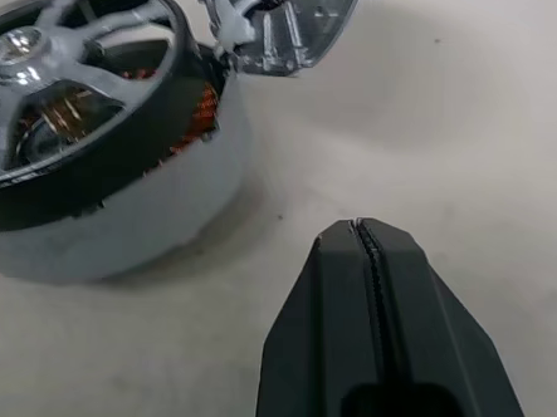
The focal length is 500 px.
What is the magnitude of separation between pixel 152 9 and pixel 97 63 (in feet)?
0.075

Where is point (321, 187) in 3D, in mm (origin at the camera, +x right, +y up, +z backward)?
(14, 7, -164)

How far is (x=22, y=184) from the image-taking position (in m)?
0.111

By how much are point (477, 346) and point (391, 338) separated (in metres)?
0.011

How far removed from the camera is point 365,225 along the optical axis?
87mm

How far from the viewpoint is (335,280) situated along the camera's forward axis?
70 mm

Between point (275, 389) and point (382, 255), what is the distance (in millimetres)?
25

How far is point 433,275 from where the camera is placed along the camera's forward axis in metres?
0.071

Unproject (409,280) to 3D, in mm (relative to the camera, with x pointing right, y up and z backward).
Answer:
(18, -10, -70)

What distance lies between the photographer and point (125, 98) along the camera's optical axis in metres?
0.124

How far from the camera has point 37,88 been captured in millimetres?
130

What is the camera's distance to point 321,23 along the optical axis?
0.424 feet

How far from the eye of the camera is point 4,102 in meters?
0.129

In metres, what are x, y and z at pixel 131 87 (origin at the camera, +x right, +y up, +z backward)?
(-0.037, 0.031, -0.126)

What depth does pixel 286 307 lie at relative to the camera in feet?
0.234
